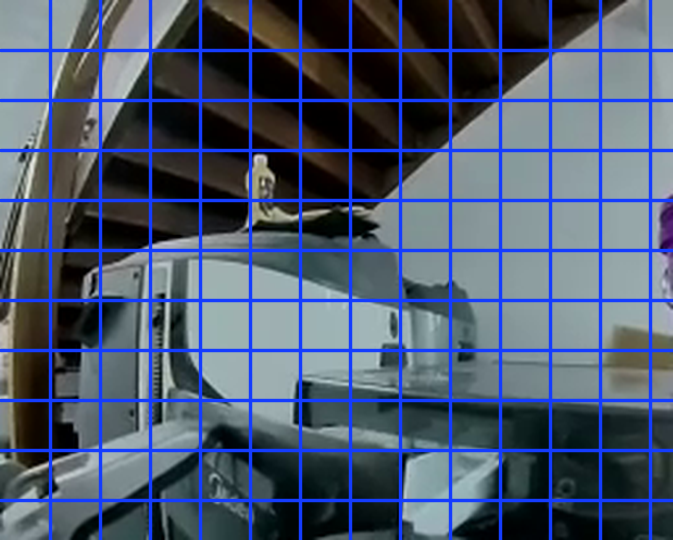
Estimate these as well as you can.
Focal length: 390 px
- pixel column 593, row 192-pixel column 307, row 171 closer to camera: pixel column 593, row 192
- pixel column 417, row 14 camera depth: 1.38 m
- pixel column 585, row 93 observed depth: 1.48 m
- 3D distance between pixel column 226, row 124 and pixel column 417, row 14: 0.81 m
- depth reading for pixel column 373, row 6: 1.24 m
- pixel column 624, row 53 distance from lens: 1.40 m
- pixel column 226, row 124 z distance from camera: 1.41 m
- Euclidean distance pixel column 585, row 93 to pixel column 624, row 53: 0.28 m
